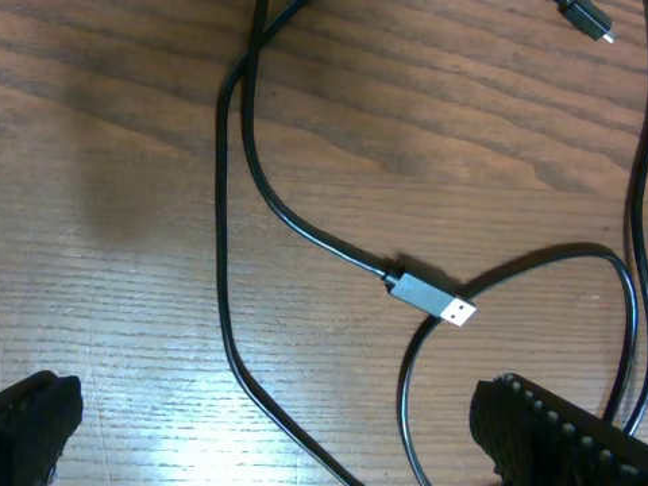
depth to the black plug at (597, 22) (mm): 195
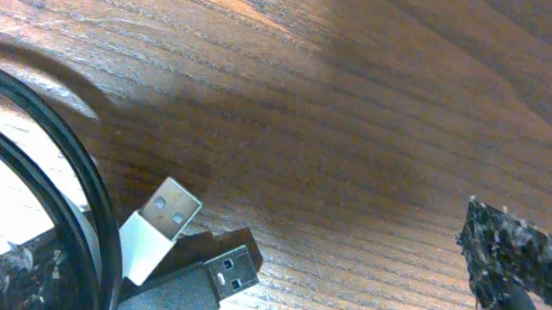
depth to the USB plug at (154, 225) (mm): 94
